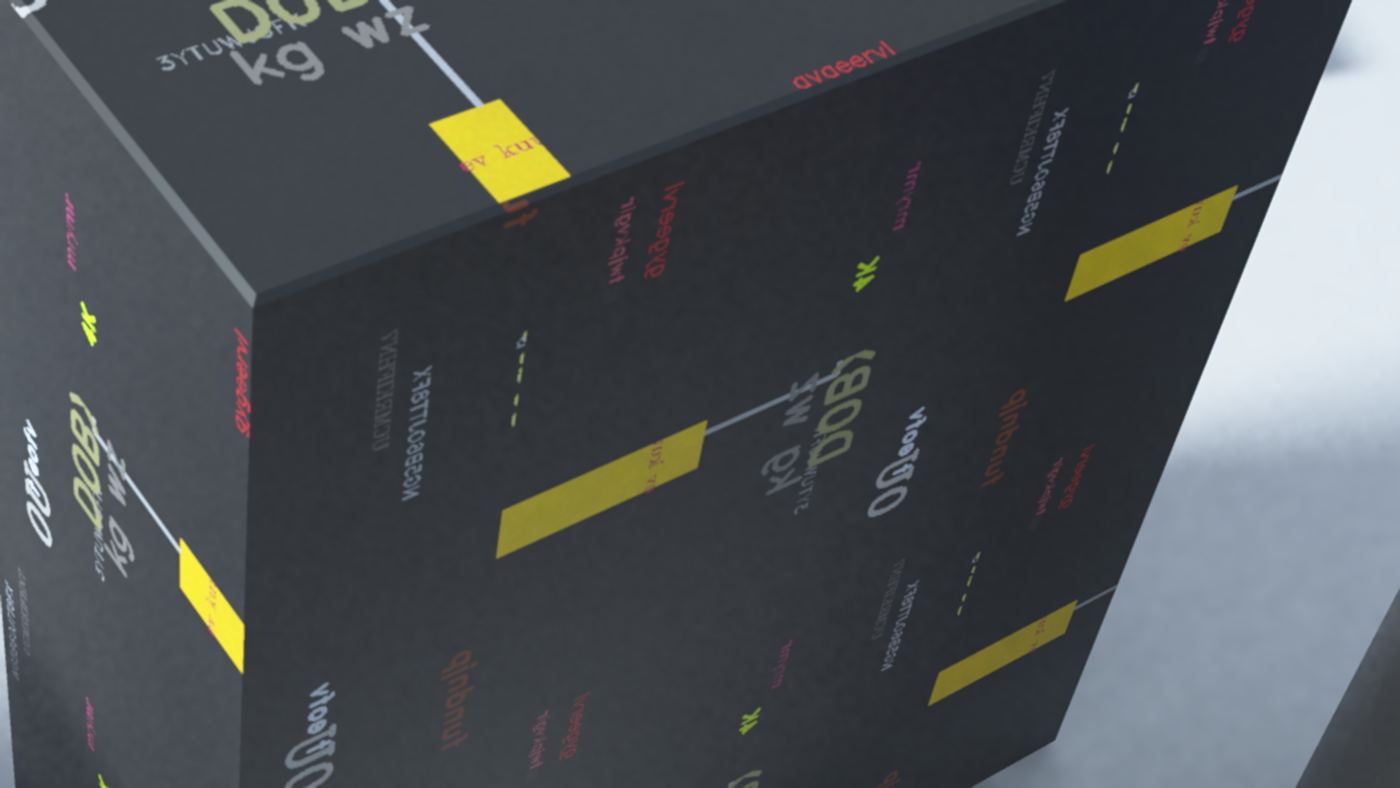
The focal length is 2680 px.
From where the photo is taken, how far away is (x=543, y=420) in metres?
0.297

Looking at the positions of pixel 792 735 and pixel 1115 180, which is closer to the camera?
pixel 1115 180

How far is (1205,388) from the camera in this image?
20.90 inches

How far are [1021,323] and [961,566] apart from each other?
53 millimetres

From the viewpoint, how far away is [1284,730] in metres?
0.474

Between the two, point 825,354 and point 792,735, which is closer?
point 825,354

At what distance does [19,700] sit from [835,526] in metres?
0.120

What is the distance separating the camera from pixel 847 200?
305mm

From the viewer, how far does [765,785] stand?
0.402 m

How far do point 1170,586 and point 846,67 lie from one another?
0.227 metres

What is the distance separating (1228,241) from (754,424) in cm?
8.5

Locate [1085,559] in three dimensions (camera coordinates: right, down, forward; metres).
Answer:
(0.060, 0.026, 0.418)

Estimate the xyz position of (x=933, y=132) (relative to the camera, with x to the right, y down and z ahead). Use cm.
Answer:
(2.7, -3.0, 30.6)

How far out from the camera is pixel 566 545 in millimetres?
319

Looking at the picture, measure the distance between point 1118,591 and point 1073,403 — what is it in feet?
0.398

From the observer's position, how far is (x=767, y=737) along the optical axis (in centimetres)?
39.1

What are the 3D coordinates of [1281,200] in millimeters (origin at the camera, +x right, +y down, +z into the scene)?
(125, -41, 574)

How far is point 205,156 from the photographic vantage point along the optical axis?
0.872 ft

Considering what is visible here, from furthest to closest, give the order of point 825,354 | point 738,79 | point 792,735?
point 792,735, point 825,354, point 738,79

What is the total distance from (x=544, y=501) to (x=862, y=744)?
0.396ft

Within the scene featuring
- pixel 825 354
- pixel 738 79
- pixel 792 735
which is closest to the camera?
pixel 738 79

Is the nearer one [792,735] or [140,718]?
[140,718]

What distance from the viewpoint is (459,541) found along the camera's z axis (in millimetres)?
304
